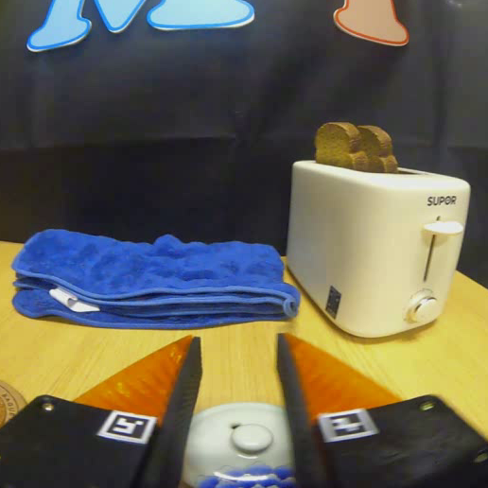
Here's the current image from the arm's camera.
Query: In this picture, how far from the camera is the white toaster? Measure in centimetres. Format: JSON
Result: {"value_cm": 21.2}
